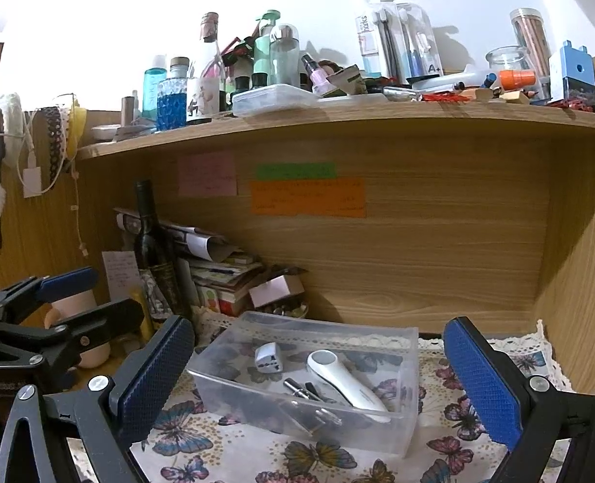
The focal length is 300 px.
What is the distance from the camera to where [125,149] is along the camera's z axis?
35.2cm

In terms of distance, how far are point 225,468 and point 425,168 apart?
0.48 meters

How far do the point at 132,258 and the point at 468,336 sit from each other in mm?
548

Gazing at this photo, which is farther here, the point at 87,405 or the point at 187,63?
the point at 187,63

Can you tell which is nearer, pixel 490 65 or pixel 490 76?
pixel 490 76

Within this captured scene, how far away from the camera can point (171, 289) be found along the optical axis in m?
0.44

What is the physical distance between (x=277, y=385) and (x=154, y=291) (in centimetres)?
23.5

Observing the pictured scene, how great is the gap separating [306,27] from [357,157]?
26.4 centimetres

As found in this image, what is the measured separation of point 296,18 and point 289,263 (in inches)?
18.25

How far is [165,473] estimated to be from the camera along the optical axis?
22.8cm

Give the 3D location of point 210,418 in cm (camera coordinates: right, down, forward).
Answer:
(-11.2, 22.1, 31.9)

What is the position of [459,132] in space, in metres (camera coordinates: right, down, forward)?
(0.214, -0.146, 0.341)

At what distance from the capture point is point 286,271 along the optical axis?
509 millimetres

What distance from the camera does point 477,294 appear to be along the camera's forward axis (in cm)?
44.1

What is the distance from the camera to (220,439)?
286 millimetres

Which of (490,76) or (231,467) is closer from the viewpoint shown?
(490,76)

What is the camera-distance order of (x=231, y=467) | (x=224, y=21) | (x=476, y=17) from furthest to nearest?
(x=224, y=21), (x=476, y=17), (x=231, y=467)

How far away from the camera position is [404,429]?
0.23 metres

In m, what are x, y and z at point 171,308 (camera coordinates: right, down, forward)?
(-0.203, 0.107, 0.445)

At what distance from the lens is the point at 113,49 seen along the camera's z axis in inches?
24.00

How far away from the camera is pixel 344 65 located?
17.01 inches

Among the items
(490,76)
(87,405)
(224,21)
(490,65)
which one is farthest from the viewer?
(224,21)

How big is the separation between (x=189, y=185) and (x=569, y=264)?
27.03 inches
